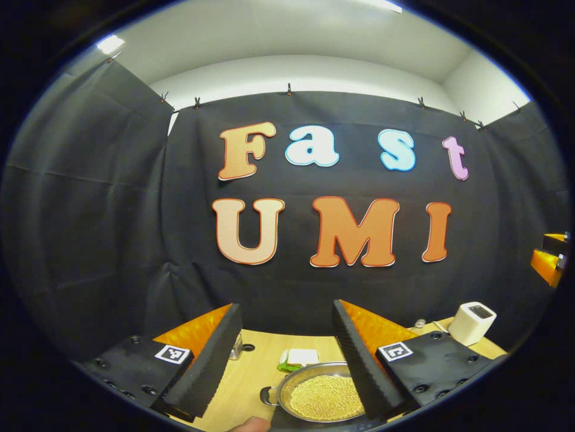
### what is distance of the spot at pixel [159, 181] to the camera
About 28.9 in

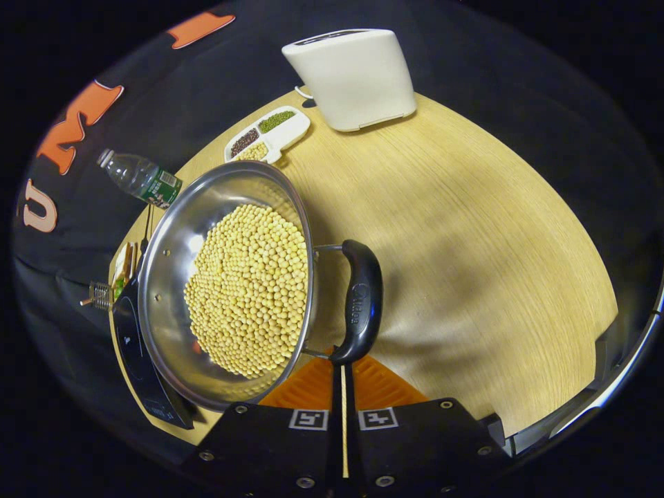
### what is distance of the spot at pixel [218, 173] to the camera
About 8.2 in

